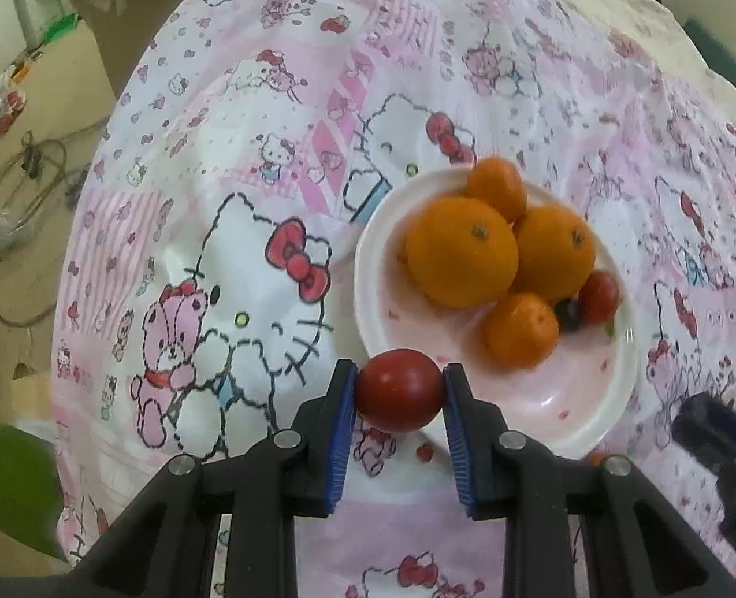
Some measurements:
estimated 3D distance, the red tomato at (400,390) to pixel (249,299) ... 4 in
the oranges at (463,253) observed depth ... 7 in
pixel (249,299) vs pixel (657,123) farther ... Pixel (657,123)
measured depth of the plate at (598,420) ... 7 in
